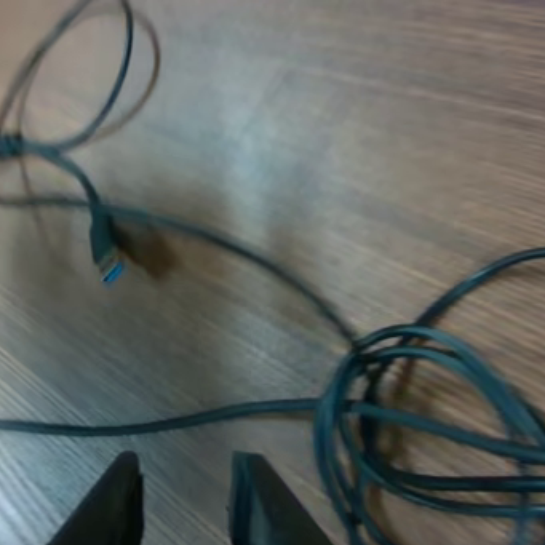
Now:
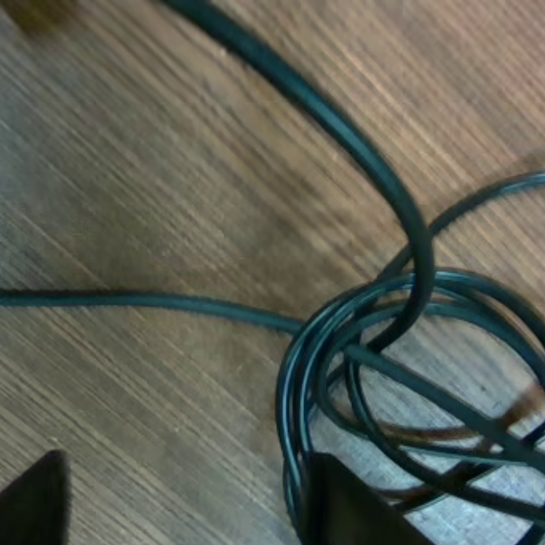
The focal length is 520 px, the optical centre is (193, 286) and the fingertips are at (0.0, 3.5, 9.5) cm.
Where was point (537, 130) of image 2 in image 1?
[481, 239]
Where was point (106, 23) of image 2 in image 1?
[192, 260]
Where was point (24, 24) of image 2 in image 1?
[153, 271]
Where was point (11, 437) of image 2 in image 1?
[155, 535]
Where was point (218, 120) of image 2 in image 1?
[260, 293]
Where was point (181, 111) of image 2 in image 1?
[238, 293]
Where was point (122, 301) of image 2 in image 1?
[214, 415]
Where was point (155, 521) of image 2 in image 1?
out of view
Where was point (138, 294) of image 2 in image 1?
[224, 409]
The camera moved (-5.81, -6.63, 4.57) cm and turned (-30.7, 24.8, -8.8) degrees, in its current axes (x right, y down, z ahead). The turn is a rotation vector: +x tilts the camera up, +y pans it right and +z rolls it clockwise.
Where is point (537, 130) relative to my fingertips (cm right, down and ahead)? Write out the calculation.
In image 1: (481, 239)
Lens distortion: small
With the camera's turn undone = (481, 239) rotated by (30.7, -24.8, 8.8) degrees = (280, -26)
Disparity in x = 280 − 537 = -257 px
Pixels from centre = 280 − 193 = 87 px
Depth = (focal length × move right − pixels from centre × move ahead) / disparity = (520 × (-5.81) − 87 × 4.57) / (-257) = (-3021.2 − 397.59) / (-257) = -3418.79 / (-257) = 13.3 cm
Right of the camera = (x − centre x) × depth / focal length = (537 − 193) × 13.3 / 520 = 8.8 cm
Down from the camera = (y − centre y) × depth / focal length = (130 − 286) × 13.3 / 520 = -4.0 cm
From the fingertips = (right, down, depth) − fingertips = (8.8, -4.0, 13.3) − (0.0, 3.5, 9.5) = (8.8, -7.5, 3.8) cm
If I closed now, would that point be between the fingertips? no
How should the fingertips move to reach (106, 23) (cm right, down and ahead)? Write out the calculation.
In image 1: (192, 260)
Lens distortion: small
With the camera's turn undone = (192, 260) rotated by (30.7, -24.8, 8.8) degrees = (-48, -108)
Disparity in x = -48 − 106 = -154 px
Pixels from centre = -48 − 193 = -241 px
Depth = (focal length × move right − pixels from centre × move ahead) / disparity = (520 × (-5.81) − (-241) × 4.57) / (-154) = (-3021.2 − (-1101.37)) / (-154) = -1919.83 / (-154) = 12.5 cm
Right of the camera = (x − centre x) × depth / focal length = (106 − 193) × 12.5 / 520 = -2.1 cm
Down from the camera = (y − centre y) × depth / focal length = (23 − 286) × 12.5 / 520 = -6.3 cm
From the fingertips = (right, down, depth) − fingertips = (-2.1, -6.3, 12.5) − (0.0, 3.5, 9.5) = (-2.1, -9.8, 3.0) cm
If I closed now, would that point be between the fingertips? no
